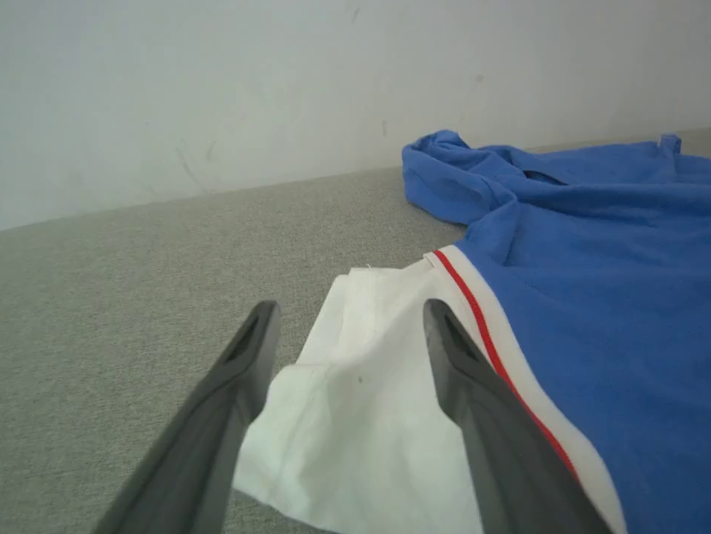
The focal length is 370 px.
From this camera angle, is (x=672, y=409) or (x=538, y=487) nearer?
(x=538, y=487)

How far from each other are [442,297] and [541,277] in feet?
0.196

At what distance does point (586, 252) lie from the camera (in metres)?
0.224

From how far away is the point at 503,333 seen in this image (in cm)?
17.5

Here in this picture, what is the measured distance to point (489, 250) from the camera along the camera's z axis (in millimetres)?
213

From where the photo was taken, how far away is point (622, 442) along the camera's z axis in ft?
0.463

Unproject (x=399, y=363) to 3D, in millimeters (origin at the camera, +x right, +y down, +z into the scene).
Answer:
(20, 45, 171)

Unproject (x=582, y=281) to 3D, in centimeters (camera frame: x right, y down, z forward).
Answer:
(12.5, 0.8, 19.8)

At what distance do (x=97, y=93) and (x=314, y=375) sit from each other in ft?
1.462

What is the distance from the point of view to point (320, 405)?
0.156 m

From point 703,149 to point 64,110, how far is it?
711 millimetres

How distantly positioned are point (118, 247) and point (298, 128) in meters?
0.264

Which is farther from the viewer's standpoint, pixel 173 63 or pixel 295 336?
pixel 173 63

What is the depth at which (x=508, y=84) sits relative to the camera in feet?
1.539

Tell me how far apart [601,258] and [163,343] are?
0.866ft

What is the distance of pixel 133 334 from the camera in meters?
0.221

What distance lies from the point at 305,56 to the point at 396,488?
1.432 feet

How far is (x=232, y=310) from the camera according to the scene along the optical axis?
226 mm

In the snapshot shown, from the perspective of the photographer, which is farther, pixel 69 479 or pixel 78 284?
pixel 78 284

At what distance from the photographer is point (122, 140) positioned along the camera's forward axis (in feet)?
1.483

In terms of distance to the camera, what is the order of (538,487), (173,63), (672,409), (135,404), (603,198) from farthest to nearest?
(173,63) → (603,198) → (135,404) → (672,409) → (538,487)

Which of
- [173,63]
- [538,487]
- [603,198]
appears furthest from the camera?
[173,63]

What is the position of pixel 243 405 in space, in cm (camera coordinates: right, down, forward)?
(-2.3, 2.9, 7.8)
